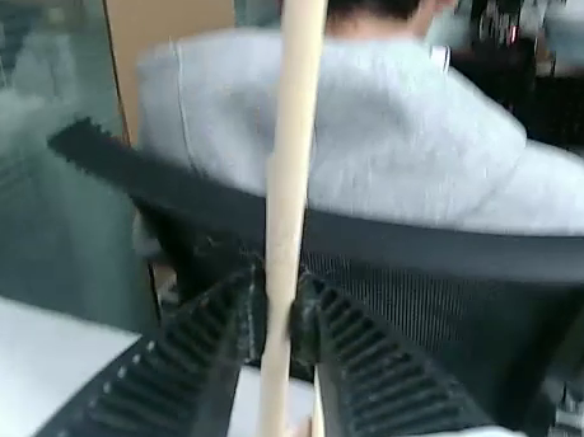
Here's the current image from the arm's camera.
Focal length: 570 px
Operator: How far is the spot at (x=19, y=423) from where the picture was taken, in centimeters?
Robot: Approx. 45.6 centimetres.
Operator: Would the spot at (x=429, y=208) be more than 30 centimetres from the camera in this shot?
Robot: Yes.
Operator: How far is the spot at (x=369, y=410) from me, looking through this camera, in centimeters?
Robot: Approx. 9.1 centimetres.
